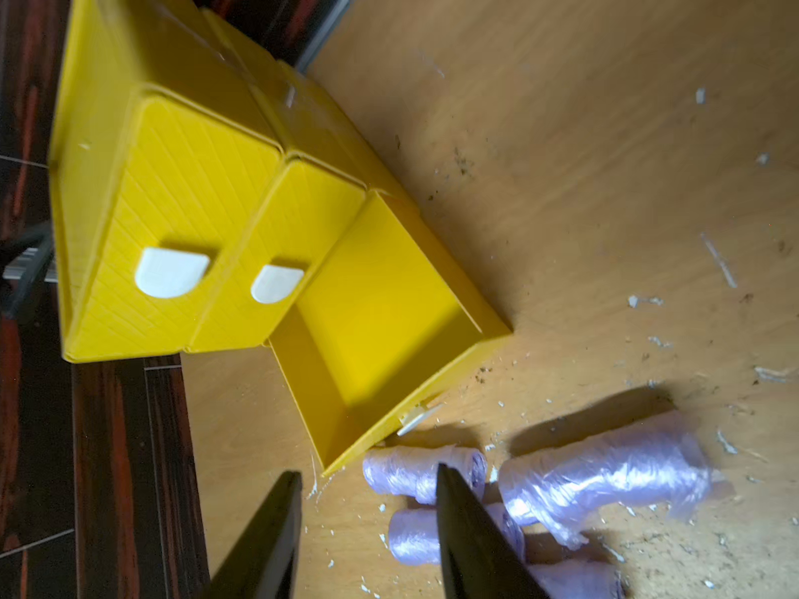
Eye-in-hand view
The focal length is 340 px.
Question: In which direction and by how much should the end effector translate sideways to align with the yellow drawer at (x=392, y=325)?
a: 28 mm right
b: 28 mm left
Answer: a: 28 mm right

Question: How far to go forward till I'm level with the yellow drawer at (x=392, y=325)?
a: 121 mm
b: 373 mm
c: 213 mm
Answer: c: 213 mm

